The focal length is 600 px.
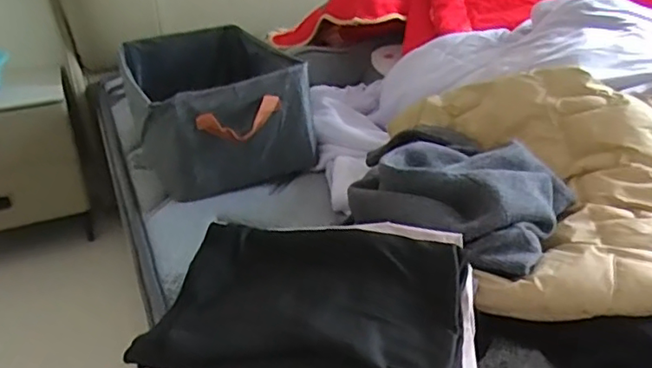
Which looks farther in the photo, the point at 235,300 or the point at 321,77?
the point at 321,77

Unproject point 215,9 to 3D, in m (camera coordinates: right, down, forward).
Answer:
(-0.354, -0.556, 1.926)

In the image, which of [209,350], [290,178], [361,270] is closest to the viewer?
[209,350]

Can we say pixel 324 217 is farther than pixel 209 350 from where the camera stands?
Yes

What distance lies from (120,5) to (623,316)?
63.14 inches

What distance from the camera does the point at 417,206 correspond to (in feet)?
2.247

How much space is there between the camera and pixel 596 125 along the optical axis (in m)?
0.828

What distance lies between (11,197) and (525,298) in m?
1.533

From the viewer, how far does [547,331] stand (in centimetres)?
67.0

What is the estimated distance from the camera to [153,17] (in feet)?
5.883

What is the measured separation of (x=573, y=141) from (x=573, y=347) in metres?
0.312

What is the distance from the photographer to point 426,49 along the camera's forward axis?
46.06 inches

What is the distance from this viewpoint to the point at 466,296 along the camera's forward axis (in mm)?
585

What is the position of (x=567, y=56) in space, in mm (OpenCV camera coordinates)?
(399, -210, 995)

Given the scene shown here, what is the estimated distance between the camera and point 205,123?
0.975m

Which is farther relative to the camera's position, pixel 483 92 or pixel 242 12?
pixel 242 12

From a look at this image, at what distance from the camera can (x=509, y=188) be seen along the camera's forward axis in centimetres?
66.7

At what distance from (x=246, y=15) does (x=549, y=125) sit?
136.8 cm

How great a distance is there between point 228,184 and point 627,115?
2.080 ft

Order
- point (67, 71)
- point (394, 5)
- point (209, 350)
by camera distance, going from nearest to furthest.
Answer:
point (209, 350), point (394, 5), point (67, 71)

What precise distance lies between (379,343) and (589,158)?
1.526ft

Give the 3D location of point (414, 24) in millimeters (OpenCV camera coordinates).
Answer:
(189, -338, 1278)

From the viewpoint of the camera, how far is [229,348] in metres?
0.514
